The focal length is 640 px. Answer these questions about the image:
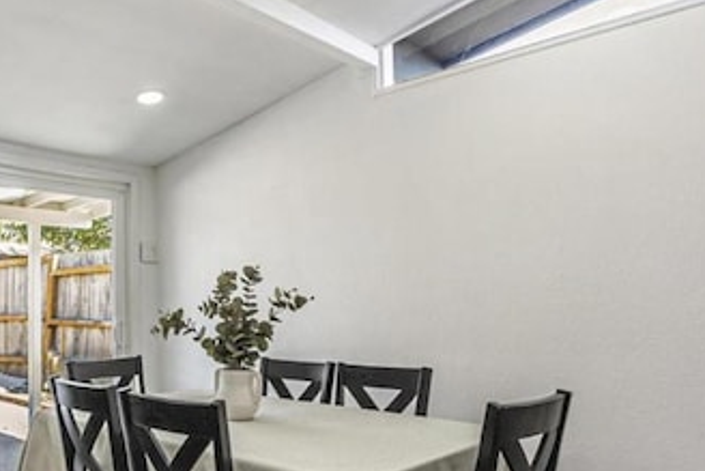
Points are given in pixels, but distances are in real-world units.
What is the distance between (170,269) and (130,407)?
266cm

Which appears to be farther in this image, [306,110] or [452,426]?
[306,110]

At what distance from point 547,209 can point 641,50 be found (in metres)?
0.66

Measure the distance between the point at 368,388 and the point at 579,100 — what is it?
4.93 feet

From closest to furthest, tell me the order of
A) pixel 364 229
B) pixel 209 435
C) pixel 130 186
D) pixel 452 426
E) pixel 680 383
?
pixel 209 435 → pixel 452 426 → pixel 680 383 → pixel 364 229 → pixel 130 186

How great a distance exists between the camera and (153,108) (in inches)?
138

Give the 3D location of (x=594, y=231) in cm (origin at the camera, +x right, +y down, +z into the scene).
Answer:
(92, 0, 282)

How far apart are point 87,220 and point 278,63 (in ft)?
5.58

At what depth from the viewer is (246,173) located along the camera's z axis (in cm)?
390

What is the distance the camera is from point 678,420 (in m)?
2.61

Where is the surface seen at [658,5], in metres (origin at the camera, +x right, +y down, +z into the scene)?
(1.10, -0.84, 2.80)

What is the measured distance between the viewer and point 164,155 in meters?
4.20

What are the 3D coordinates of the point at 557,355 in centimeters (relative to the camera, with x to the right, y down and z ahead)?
(82, 51, 286)

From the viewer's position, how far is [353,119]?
349cm

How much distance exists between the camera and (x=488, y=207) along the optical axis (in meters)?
3.06

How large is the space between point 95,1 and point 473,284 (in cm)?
201

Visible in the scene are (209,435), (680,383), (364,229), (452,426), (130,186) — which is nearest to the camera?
(209,435)

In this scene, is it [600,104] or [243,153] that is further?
[243,153]

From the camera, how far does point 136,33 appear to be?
2.78 meters

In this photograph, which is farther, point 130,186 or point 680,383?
point 130,186

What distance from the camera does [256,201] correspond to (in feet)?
12.6

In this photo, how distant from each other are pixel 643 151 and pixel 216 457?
205 cm

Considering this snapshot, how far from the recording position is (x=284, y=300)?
102 inches
